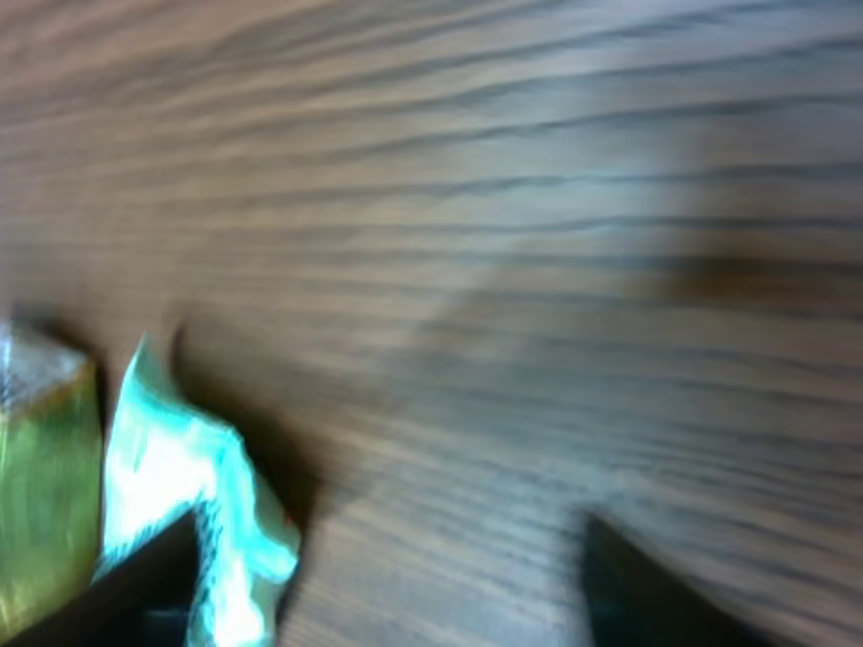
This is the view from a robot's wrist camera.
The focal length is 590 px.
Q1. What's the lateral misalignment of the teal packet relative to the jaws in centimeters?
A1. left: 6.1 cm

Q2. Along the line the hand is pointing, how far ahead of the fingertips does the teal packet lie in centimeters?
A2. 6.4 cm

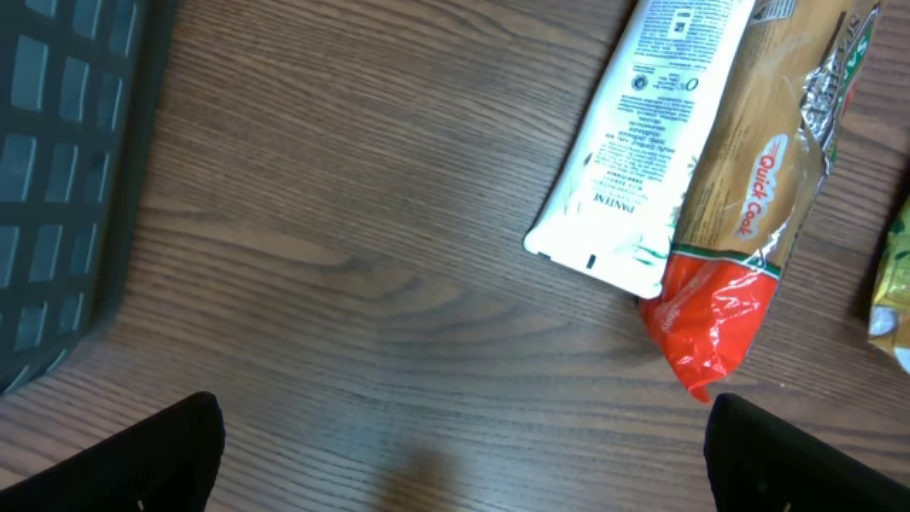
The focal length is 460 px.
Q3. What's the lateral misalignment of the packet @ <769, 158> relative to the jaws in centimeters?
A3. right: 14.3 cm

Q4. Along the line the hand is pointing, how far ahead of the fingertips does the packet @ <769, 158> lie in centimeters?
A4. 13.7 cm

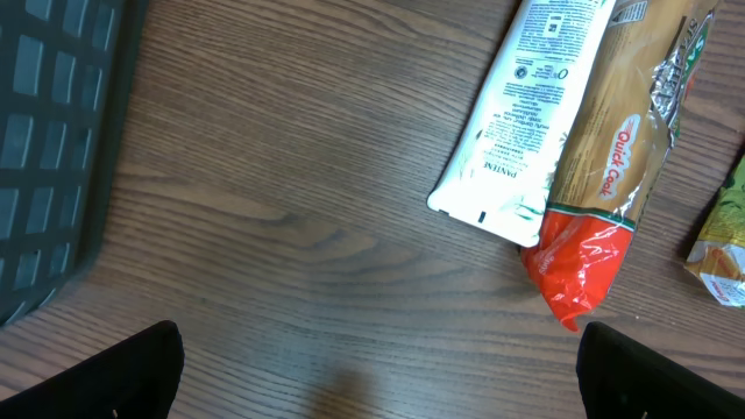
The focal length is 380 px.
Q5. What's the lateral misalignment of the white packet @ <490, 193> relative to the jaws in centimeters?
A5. right: 7.7 cm

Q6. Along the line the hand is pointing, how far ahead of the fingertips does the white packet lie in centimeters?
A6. 15.6 cm

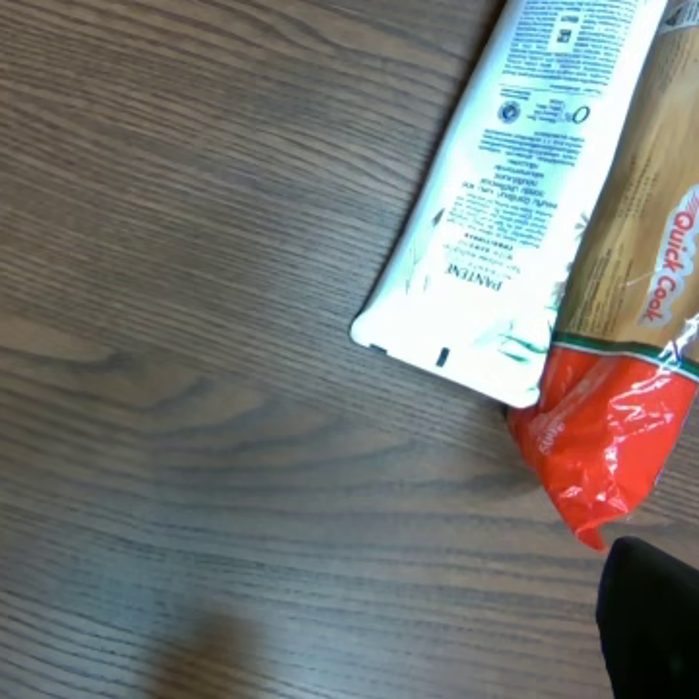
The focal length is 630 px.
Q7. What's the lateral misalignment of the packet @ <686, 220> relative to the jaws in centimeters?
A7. right: 14.3 cm

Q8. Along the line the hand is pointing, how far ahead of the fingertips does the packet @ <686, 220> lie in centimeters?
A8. 13.6 cm

